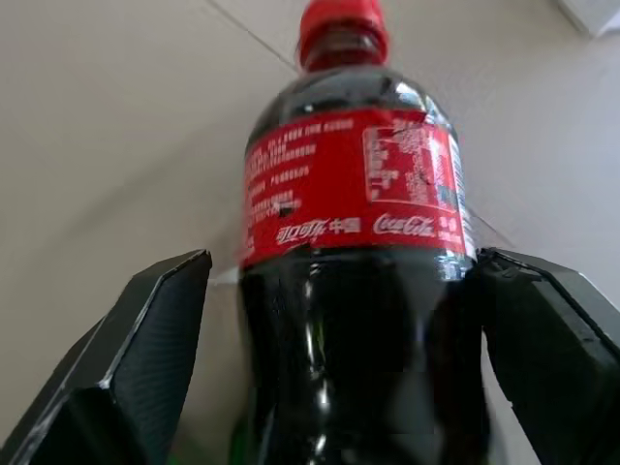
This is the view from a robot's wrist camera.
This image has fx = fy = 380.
(1) How much distance separates the camera from the cola bottle located at x=354, y=251?
Solution: approx. 7.6 cm
(2) From where this photo was taken, how far away is the surface at x=317, y=133?
Solution: approx. 8.5 cm
(3) how much farther is the surface at x=579, y=39 compared to the surface at x=333, y=380
Solution: approx. 10.8 cm
